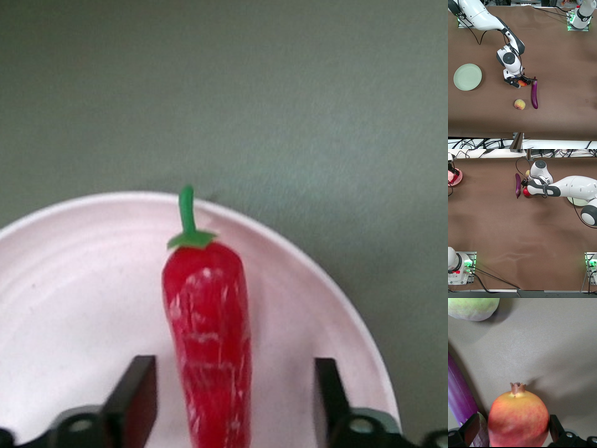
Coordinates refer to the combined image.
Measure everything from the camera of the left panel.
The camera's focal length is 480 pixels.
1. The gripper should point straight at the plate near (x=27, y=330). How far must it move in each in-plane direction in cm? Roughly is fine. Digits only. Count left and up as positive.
[9, 0]
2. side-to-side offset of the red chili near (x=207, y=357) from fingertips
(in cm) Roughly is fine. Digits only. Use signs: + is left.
1
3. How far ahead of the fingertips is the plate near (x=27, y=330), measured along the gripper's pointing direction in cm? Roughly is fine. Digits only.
4
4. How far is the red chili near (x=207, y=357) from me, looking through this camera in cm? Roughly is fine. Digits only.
17
